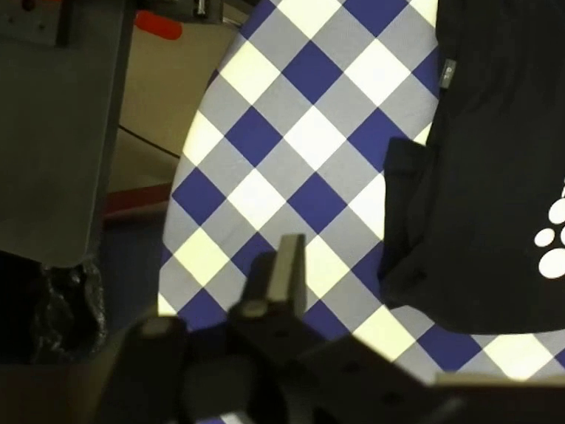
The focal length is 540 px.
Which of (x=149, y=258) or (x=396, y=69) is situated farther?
(x=149, y=258)

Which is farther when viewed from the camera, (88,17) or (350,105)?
(350,105)

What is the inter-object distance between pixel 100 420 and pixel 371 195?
41.3 centimetres

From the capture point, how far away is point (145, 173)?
1342mm

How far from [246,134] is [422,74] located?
0.171m

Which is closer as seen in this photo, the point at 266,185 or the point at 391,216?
the point at 391,216

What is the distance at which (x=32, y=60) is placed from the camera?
41.3 cm

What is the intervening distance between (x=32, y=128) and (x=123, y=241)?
2.309ft

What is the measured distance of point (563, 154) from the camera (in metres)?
0.394

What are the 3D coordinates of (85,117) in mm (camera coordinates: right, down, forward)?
(-139, -68, 405)

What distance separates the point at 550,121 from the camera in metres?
0.394

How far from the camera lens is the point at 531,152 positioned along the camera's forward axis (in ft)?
1.319

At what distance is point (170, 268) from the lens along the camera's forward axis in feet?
1.824

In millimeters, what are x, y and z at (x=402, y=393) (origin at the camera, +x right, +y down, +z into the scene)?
(19, 29, 85)

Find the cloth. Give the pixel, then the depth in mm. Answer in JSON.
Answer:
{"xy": [526, 112], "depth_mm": 399}

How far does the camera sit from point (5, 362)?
1105 mm

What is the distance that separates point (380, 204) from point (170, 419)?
1.347 ft

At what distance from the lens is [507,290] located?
1.419 ft
